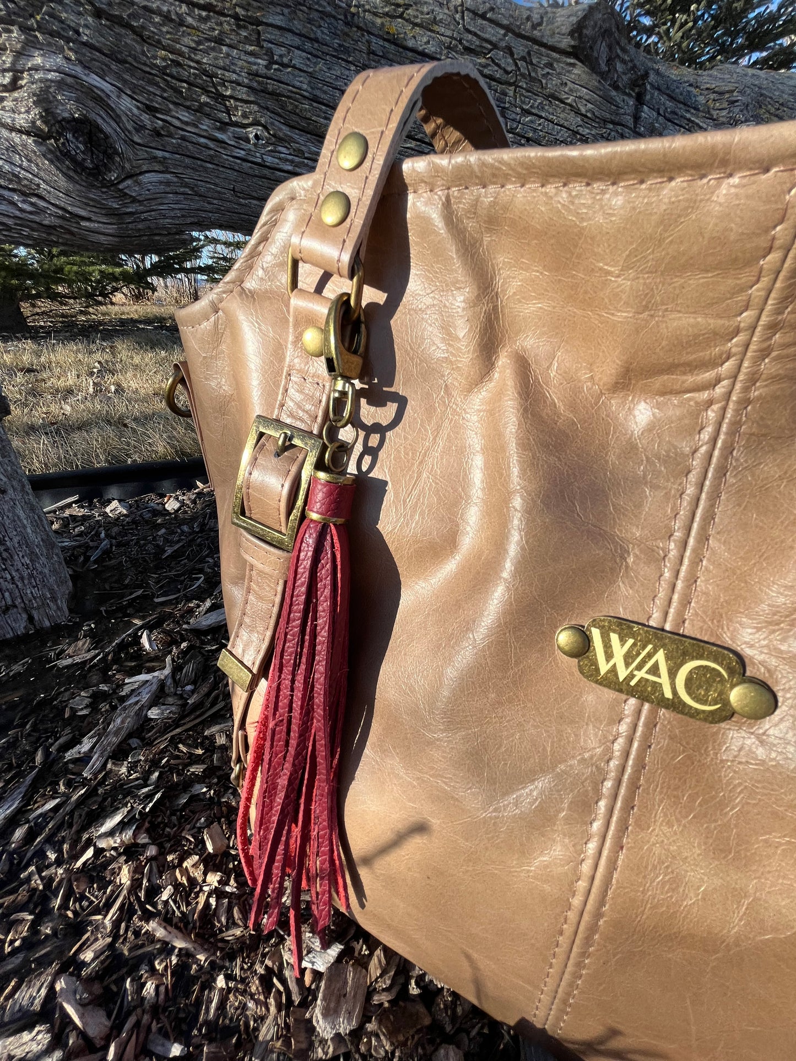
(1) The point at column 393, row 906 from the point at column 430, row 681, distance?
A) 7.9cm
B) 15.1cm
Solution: A)
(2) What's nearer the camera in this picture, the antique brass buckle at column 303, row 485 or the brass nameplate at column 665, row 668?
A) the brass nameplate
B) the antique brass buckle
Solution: A)
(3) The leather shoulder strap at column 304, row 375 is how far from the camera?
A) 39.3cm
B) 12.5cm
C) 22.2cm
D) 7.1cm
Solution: C)
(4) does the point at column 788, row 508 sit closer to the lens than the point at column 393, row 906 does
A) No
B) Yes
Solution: B)
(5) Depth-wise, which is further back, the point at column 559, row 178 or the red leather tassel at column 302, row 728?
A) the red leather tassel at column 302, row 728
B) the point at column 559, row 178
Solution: A)
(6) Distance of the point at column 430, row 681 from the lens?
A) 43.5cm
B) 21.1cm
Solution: B)
